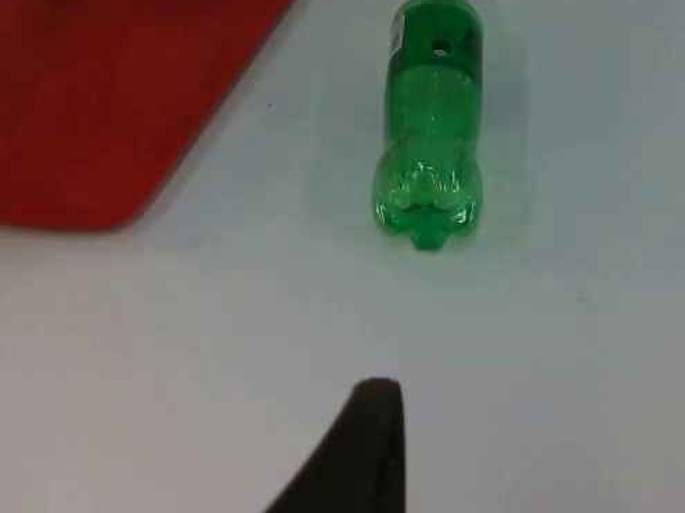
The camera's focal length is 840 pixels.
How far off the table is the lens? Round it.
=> 39 cm
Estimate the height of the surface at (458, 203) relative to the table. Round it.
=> 4 cm
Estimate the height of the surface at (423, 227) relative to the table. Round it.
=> 2 cm
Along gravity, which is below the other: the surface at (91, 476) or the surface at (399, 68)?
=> The surface at (91, 476)
